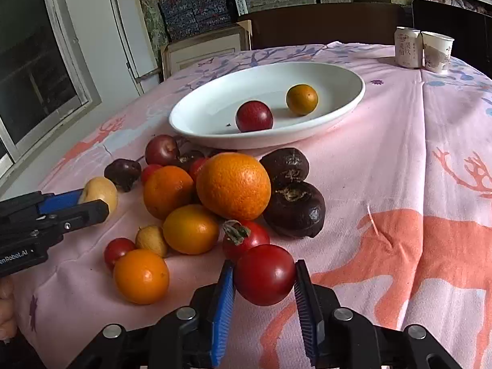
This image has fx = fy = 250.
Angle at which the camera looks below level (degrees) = 38
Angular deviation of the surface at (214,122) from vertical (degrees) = 88
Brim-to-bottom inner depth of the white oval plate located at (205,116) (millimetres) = 30
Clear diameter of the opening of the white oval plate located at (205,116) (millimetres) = 248
